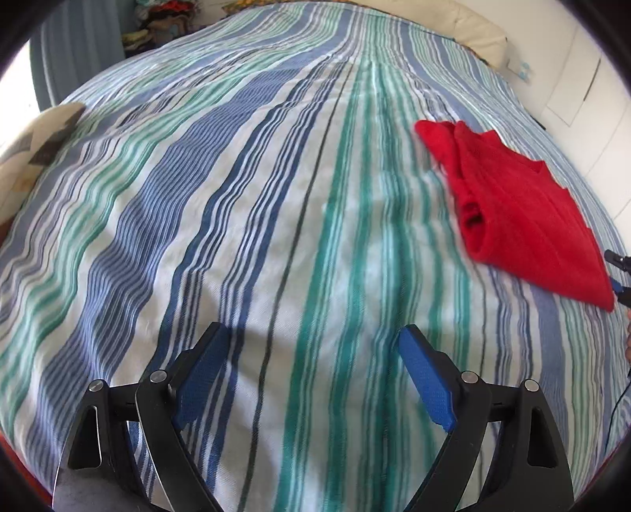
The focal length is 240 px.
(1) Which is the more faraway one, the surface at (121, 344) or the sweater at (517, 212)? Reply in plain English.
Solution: The sweater at (517, 212) is more distant.
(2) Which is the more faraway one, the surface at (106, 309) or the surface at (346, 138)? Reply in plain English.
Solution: The surface at (346, 138) is more distant.
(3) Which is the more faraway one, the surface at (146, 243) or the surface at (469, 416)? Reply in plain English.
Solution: The surface at (146, 243) is more distant.
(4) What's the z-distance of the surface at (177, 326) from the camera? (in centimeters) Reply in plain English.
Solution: 9.9cm or so.
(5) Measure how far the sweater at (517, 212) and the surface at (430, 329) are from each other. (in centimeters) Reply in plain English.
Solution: My estimate is 17.2cm.
